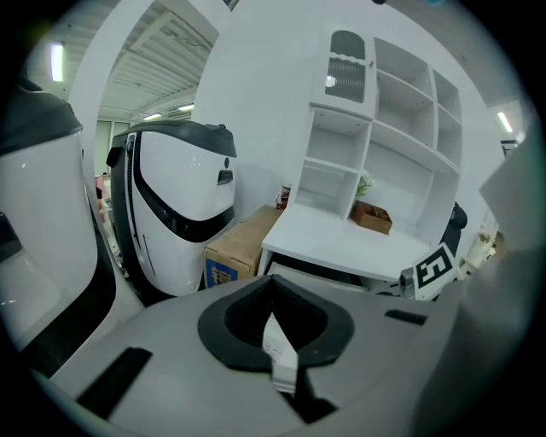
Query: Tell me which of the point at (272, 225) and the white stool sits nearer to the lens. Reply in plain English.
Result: This image doesn't seem to have a white stool in it.
Query: Report the depth value at the desk. Reply in plain English.
Result: It's 0.406 m away.
Query: How distant is the point at (203, 185) from the point at (366, 262)? Reply in plain English.
Result: roughly 0.591 m
